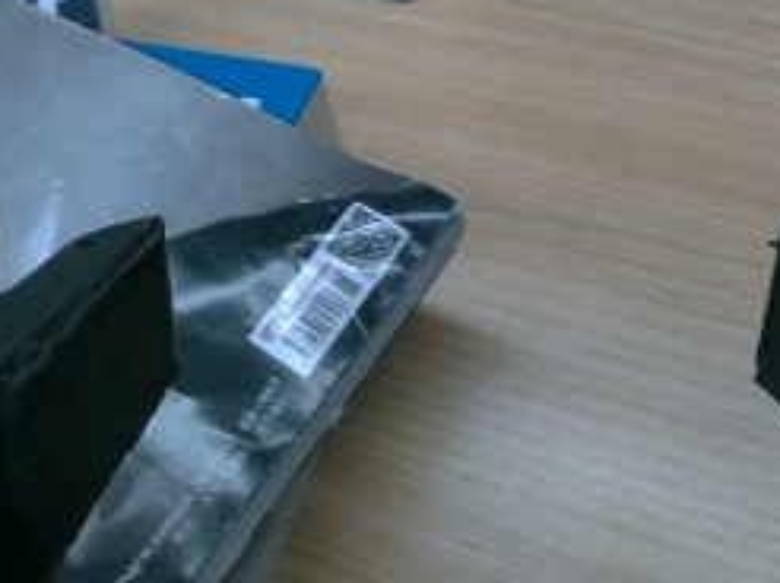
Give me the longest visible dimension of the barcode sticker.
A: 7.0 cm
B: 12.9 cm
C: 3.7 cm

C: 3.7 cm

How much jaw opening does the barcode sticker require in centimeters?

1.4 cm

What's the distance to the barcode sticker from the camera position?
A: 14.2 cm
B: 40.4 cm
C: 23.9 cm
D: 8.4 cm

A: 14.2 cm

